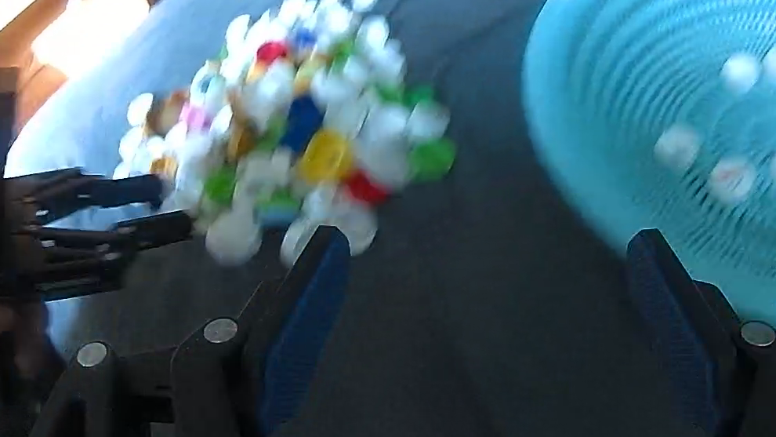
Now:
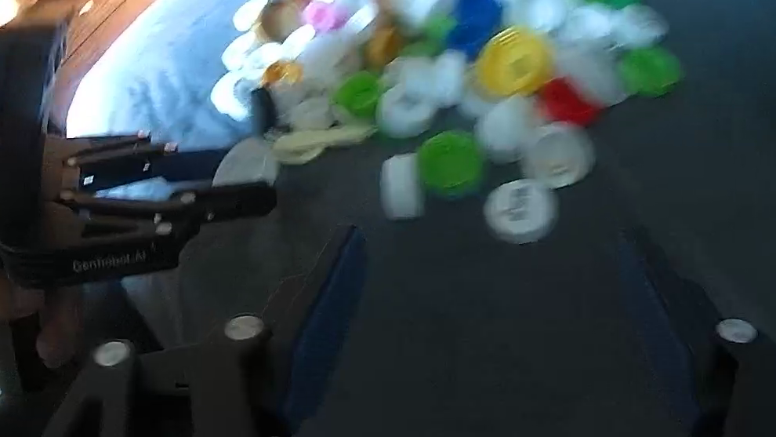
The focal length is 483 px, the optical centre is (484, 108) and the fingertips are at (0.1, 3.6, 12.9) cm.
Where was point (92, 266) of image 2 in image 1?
[54, 287]
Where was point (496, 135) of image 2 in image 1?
[310, 213]
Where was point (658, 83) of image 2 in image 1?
[435, 169]
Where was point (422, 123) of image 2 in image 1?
[262, 205]
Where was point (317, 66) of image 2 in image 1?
[190, 160]
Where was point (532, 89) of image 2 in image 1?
[337, 179]
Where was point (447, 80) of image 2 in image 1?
[280, 171]
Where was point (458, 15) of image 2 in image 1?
[291, 120]
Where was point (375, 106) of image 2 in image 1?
[231, 195]
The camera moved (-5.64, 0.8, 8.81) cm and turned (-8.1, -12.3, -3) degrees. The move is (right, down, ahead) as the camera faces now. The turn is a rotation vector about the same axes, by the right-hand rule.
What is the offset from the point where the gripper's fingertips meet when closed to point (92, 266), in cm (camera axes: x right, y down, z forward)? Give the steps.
In image 1: (54, 287)
Lens distortion: too large to triangulate
Depth ≈ 13.1 cm
Right of the camera ≈ -14.9 cm
Down from the camera ≈ 6.0 cm
Offset = (right, down, depth) - fingertips = (-14.9, 6.0, 13.1) - (0.1, 3.6, 12.9) = (-15.0, 2.4, 0.2) cm
Would closing now pinch that exact spot? no
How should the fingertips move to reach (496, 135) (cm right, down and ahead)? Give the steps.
In image 1: (310, 213)
Lens distortion: too large to triangulate
Depth ≈ 24.2 cm
Right of the camera = (x - centre x) × depth / focal length = (496 - 484) × 24.2 / 483 = 0.6 cm
Down from the camera = (y - centre y) × depth / focal length = (135 - 108) × 24.2 / 483 = 1.4 cm
Offset = (right, down, depth) - fingertips = (0.6, 1.4, 24.2) - (0.1, 3.6, 12.9) = (0.5, -2.2, 11.3) cm
Would closing now pinch that exact spot? no
